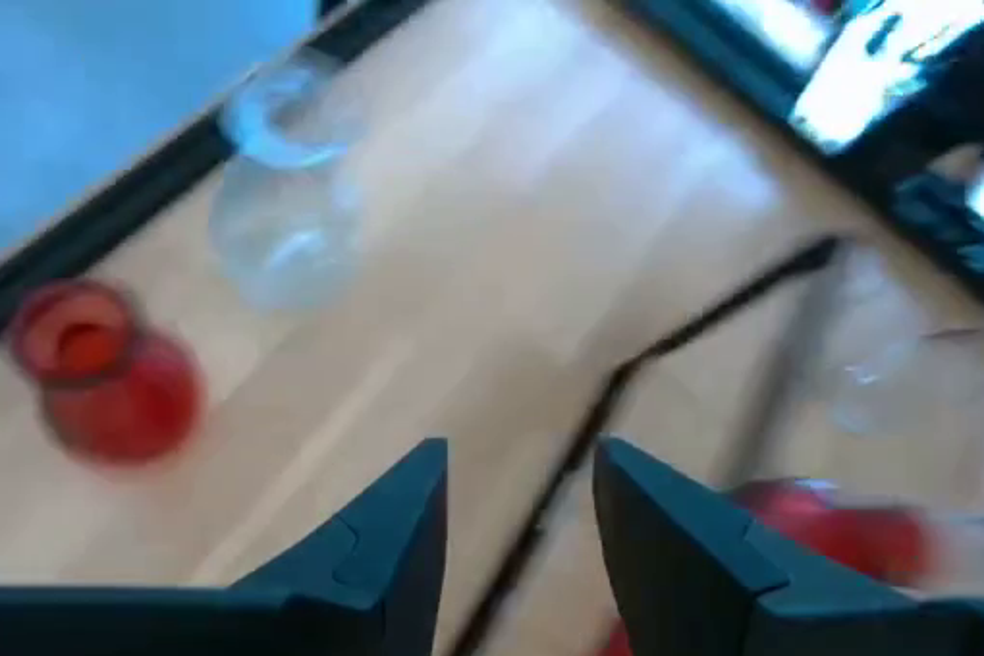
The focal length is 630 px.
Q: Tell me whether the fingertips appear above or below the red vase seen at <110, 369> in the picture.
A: below
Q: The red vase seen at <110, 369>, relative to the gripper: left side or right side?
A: left
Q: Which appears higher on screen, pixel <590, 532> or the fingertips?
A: the fingertips
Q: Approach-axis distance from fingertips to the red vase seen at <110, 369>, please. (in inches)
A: approx. 5 inches
